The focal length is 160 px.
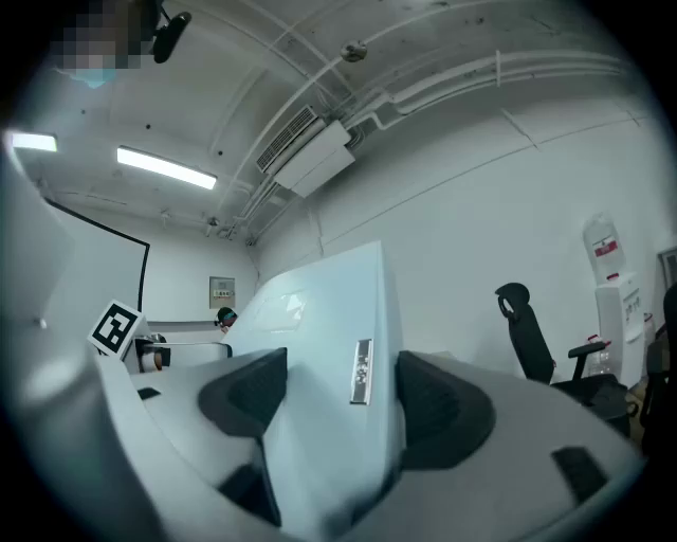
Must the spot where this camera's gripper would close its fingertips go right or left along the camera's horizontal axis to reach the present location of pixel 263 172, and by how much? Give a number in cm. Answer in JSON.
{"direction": "left", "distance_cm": 85.2}

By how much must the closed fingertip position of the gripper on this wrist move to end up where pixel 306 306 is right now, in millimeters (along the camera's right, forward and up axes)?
(-23, 33, 21)

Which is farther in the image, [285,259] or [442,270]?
[285,259]

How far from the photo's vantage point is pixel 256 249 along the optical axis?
3.16 meters

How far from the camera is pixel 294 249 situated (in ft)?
7.64

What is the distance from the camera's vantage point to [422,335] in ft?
3.87

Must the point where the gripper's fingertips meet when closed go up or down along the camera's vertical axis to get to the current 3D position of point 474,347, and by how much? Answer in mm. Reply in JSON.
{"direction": "down", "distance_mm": 526}

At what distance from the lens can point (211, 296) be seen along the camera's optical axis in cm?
221.7

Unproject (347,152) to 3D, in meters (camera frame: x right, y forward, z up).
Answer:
(0.089, 1.530, 1.297)

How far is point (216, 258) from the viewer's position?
2481 mm

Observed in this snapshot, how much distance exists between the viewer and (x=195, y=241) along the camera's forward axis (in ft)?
7.36

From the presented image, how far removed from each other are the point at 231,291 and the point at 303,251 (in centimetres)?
159.1

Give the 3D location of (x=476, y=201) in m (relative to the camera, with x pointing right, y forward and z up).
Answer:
(1.118, 1.007, 0.562)

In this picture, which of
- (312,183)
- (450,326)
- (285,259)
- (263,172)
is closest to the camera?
(450,326)

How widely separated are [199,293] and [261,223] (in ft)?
5.45

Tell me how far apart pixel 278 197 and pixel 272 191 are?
0.26m

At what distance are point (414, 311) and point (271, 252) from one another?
8.154 feet

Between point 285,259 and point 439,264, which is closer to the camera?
point 439,264

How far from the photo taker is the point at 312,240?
2108 millimetres

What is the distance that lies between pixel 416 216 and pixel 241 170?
7.610 ft

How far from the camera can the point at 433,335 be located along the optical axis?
1.13 meters

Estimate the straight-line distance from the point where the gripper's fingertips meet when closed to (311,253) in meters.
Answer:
2.04

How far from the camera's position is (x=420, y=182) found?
1.31 metres

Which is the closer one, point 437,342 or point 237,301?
point 437,342

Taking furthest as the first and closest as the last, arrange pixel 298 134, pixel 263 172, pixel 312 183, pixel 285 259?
pixel 285 259 > pixel 312 183 > pixel 263 172 > pixel 298 134

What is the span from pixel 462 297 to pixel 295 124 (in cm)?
214.0

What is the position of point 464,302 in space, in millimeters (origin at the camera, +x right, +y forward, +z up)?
(950, 1017, -240)
